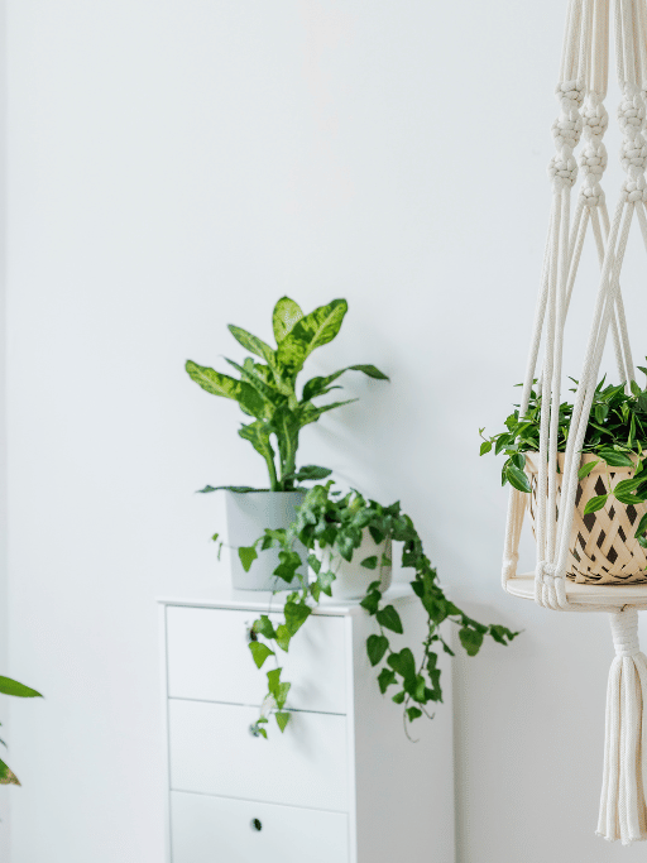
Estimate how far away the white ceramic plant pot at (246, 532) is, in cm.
207.2
